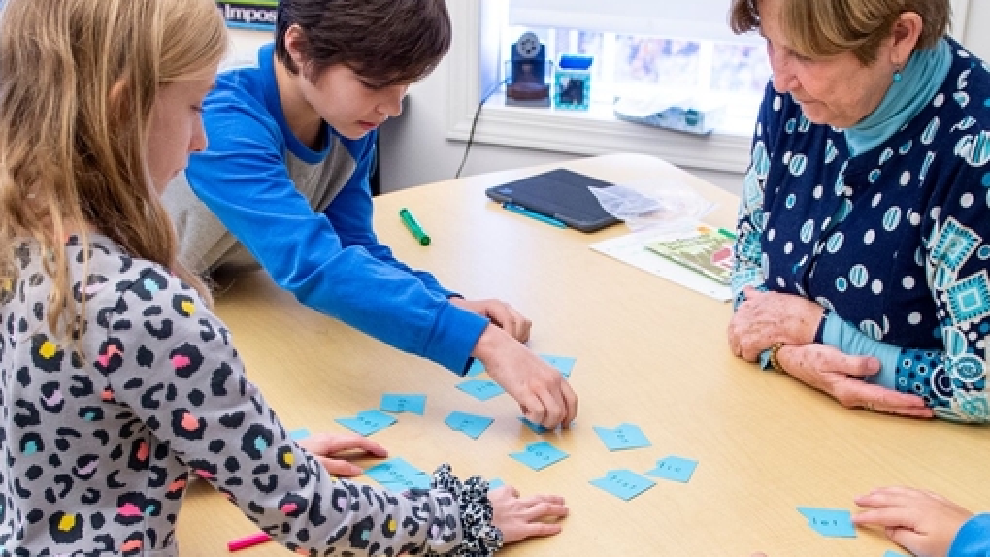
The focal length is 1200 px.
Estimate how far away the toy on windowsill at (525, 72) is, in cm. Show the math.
Edge pixels: (528, 30), (528, 103)
Physical span ≈ 21.2 cm
Span in pixels = 103 − 30 = 73 px
Depth = focal length × physical span ÷ span in pixels = 1200 × 21.2 ÷ 73 = 348.5 cm
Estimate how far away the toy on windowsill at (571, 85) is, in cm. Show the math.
Edge pixels: (575, 53), (570, 109)
Physical span ≈ 16.1 cm
Span in pixels = √((575 − 570)² + (109 − 53)²) = 56 px
Depth = focal length × physical span ÷ span in pixels = 1200 × 16.1 ÷ 56 = 345.0 cm
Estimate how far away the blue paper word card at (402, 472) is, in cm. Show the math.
Edge pixels: (378, 462), (427, 489)
Physical span ≈ 6.3 cm
Span in pixels = √((427 − 378)² + (489 − 462)²) = 56 px
Depth = focal length × physical span ÷ span in pixels = 1200 × 6.3 ÷ 56 = 135.0 cm
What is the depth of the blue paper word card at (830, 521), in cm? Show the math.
Edge pixels: (797, 511), (851, 515)
Physical span ≈ 5.7 cm
Span in pixels = √((851 − 797)² + (515 − 511)²) = 54 px
Depth = focal length × physical span ÷ span in pixels = 1200 × 5.7 ÷ 54 = 126.7 cm
